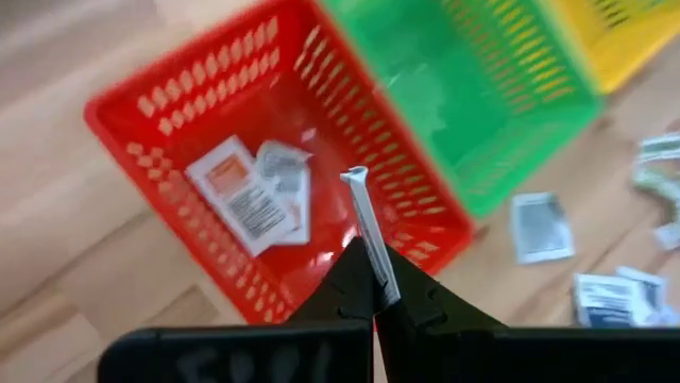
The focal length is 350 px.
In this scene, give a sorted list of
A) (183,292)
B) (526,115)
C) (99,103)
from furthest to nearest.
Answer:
1. (526,115)
2. (183,292)
3. (99,103)

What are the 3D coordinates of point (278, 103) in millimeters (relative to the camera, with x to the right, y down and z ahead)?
(-39, -55, 207)

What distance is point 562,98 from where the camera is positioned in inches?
8.36

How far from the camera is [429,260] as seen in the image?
175 millimetres

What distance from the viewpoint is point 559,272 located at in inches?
10.07

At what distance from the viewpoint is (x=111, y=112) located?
0.466 feet

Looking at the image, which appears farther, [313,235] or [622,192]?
[622,192]

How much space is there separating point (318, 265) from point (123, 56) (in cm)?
16.2

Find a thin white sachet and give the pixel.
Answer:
(366, 230)

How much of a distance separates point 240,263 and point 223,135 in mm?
74

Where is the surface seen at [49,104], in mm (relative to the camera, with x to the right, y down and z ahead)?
(-156, -48, 180)

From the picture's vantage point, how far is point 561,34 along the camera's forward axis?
0.635 feet

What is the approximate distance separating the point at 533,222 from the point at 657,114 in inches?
6.20

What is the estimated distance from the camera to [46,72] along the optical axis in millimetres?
181

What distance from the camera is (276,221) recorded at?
0.199 m

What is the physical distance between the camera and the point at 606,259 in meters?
0.267

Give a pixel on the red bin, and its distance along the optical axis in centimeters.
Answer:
[159, 106], 16.3 centimeters

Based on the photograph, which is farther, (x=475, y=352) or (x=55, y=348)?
(x=55, y=348)
